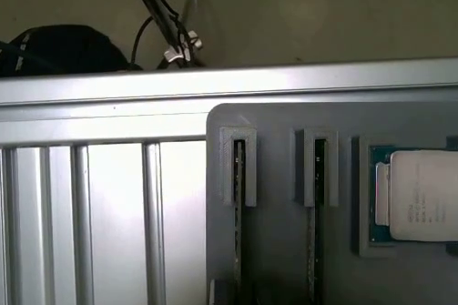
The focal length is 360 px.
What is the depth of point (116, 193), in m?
0.193
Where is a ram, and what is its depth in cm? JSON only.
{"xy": [238, 208], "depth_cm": 16.3}
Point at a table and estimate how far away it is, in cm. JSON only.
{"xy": [39, 236], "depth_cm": 19.4}
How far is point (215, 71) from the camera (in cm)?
19.2
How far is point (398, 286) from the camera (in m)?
0.176
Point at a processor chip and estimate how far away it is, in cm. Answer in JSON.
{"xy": [425, 197], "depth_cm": 16.4}
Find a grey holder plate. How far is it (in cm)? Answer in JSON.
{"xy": [287, 236], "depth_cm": 17.8}
